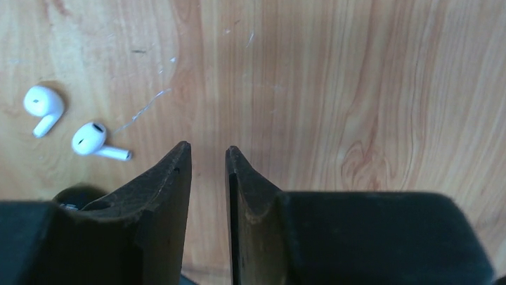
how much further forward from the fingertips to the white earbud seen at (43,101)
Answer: 2.3 cm
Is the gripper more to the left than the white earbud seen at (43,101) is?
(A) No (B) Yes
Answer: (A) No
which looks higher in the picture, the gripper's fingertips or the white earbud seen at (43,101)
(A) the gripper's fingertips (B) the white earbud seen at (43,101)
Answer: (B) the white earbud seen at (43,101)
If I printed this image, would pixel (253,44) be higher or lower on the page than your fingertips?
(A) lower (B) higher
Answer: (B) higher
